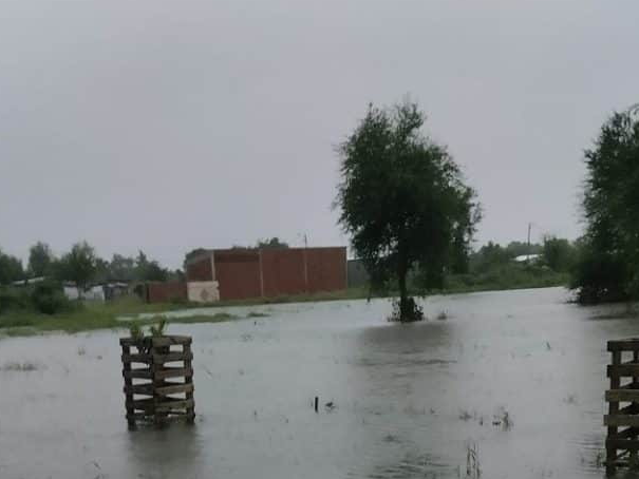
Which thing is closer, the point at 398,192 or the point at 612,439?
the point at 612,439

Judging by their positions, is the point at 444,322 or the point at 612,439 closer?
the point at 612,439

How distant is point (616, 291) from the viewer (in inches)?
1921

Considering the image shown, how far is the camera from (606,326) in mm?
30150

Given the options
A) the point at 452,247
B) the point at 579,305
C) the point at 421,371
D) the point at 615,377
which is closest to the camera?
the point at 615,377

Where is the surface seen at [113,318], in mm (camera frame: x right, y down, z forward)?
(-11993, 4591, 51959)

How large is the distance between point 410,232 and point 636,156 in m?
10.4

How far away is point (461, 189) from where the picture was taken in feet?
134

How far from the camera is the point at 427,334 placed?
3083cm

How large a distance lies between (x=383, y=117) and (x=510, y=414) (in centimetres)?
2820

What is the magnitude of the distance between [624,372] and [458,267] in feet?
111

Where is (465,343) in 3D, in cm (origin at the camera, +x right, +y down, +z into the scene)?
(437, 312, 2640)

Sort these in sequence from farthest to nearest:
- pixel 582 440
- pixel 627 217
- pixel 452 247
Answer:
pixel 452 247
pixel 627 217
pixel 582 440

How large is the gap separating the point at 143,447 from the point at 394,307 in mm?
29819

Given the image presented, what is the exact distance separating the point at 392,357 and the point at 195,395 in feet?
23.9

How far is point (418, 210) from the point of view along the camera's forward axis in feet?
128

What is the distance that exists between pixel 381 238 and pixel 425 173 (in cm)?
356

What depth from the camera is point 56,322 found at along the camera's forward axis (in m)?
51.2

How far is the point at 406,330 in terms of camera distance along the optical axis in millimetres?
33614

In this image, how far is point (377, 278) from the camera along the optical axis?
40872mm

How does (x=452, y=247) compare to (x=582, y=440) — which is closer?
(x=582, y=440)

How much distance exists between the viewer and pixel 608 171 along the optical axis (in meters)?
35.1

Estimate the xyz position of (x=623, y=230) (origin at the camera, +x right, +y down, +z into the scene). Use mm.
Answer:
(11835, -353, 34164)
